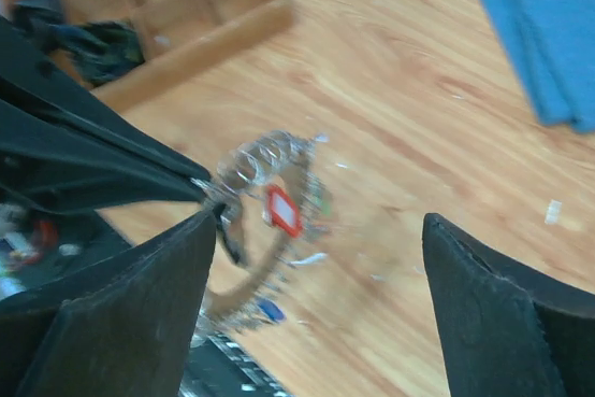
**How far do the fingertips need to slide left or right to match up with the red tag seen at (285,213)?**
left 0.022 m

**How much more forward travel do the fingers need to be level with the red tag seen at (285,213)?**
0.052 m

